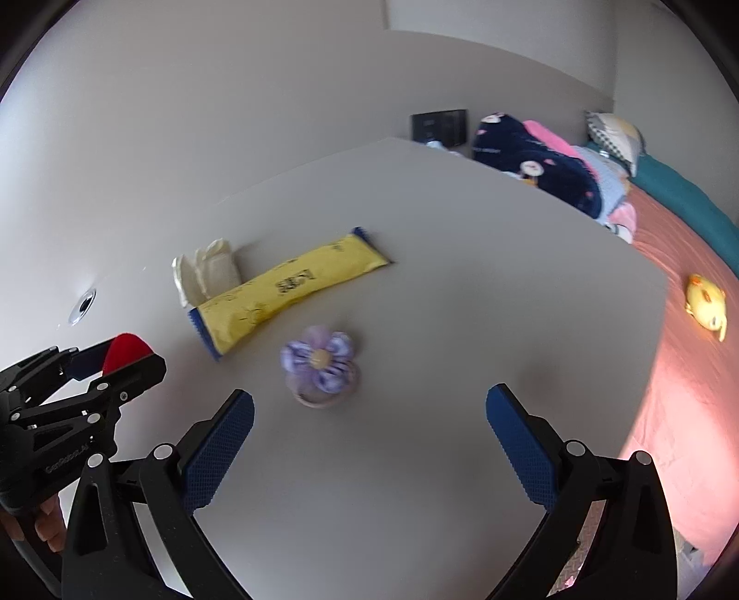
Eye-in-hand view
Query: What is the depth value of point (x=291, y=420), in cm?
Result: Close to 14.5 cm.
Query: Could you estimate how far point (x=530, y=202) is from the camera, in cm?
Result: 27.2 cm from the camera.
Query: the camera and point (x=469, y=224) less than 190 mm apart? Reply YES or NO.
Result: NO
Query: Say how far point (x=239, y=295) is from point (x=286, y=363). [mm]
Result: Straight line: 60 mm.
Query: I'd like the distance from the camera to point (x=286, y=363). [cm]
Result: I'd estimate 15.3 cm.
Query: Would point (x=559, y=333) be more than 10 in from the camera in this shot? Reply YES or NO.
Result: NO
